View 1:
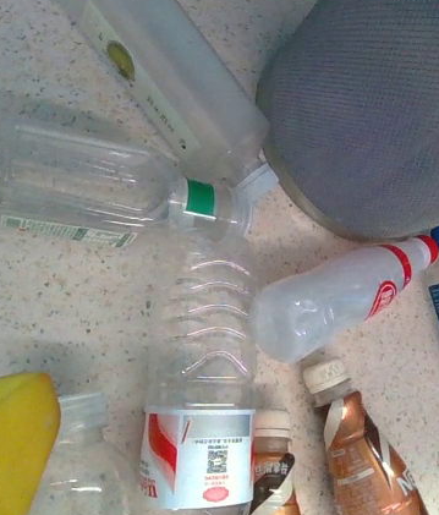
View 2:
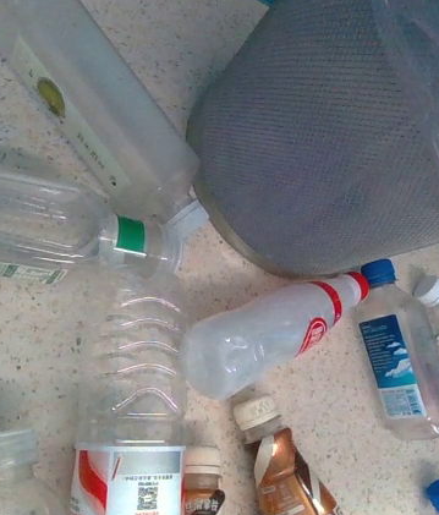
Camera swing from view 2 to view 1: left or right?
left
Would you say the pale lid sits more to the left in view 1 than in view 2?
no
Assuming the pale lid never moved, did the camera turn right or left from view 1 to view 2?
right
